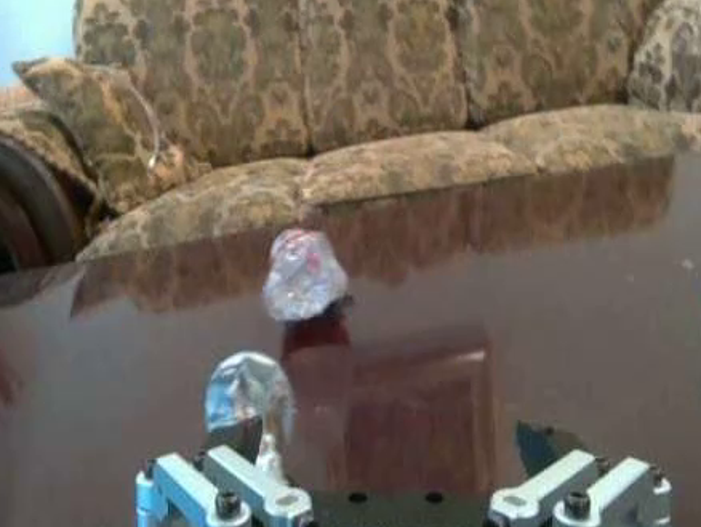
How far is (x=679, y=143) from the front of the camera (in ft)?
3.755

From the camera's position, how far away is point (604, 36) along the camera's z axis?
1635 mm

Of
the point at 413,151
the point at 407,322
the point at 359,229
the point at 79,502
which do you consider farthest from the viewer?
the point at 413,151

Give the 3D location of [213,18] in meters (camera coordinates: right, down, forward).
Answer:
(-0.434, -0.584, 1.649)

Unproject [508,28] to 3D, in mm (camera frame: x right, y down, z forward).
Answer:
(502, -562, 1639)

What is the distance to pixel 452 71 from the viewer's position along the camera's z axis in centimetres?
167.0

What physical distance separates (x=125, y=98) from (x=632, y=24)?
154.8cm

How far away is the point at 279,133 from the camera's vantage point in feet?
5.445

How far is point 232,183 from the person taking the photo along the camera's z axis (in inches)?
51.72

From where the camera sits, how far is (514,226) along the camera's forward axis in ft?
2.059

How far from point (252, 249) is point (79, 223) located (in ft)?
2.358

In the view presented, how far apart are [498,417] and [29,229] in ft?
3.888

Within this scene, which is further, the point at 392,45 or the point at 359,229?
the point at 392,45

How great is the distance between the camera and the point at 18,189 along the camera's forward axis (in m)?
1.158

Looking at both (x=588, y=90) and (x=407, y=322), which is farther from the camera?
(x=588, y=90)

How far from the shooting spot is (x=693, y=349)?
0.357 meters

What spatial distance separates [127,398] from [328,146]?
1.309 m

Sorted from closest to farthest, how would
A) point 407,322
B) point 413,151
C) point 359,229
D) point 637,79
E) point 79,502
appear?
point 79,502 → point 407,322 → point 359,229 → point 413,151 → point 637,79

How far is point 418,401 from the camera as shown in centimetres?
35.5

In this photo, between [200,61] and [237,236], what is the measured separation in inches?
40.91

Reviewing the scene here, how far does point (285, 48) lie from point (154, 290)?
1173 mm

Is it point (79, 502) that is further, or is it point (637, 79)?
point (637, 79)

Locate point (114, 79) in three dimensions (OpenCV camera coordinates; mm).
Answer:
(-647, -380, 1427)
